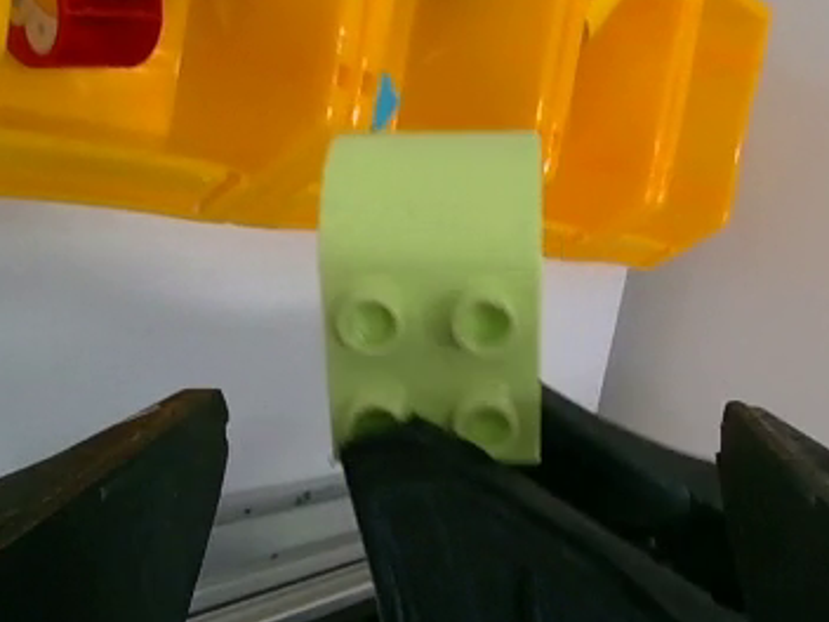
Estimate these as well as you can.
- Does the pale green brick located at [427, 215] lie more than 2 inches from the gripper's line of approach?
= no
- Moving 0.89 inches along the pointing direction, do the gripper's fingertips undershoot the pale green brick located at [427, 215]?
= no
